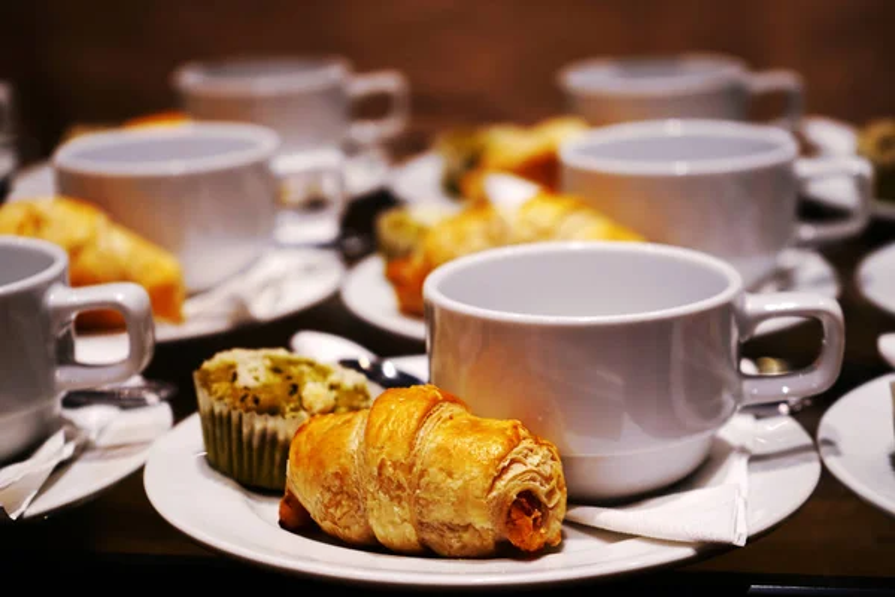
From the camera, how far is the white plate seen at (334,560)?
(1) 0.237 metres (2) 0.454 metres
2
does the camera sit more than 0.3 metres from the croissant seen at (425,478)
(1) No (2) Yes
2
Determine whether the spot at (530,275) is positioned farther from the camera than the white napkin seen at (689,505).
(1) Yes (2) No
1
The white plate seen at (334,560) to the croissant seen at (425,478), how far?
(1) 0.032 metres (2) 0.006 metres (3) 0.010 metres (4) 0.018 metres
1
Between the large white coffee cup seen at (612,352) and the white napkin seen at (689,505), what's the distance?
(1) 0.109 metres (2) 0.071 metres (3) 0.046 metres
3
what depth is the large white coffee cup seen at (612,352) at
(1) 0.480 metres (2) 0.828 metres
1
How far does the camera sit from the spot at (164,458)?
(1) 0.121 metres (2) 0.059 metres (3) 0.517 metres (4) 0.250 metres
3
